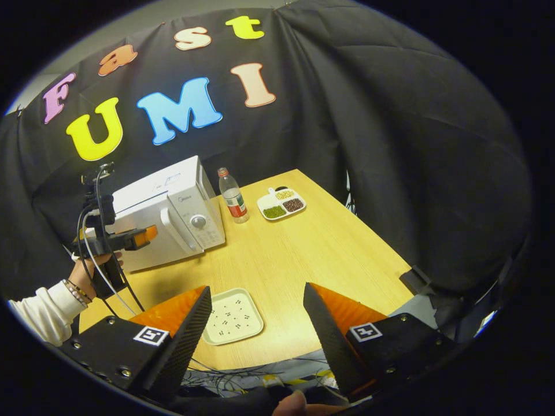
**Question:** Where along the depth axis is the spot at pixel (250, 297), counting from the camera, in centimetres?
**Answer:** 37.9 centimetres.

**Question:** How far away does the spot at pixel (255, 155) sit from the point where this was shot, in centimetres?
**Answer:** 89.5 centimetres.

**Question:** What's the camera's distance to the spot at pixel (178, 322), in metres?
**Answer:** 0.077 metres.

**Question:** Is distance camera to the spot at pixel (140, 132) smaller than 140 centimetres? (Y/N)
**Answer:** Y.

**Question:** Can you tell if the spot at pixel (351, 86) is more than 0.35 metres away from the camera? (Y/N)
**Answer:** Y.

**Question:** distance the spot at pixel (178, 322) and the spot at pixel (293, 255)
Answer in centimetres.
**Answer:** 42.0 centimetres.

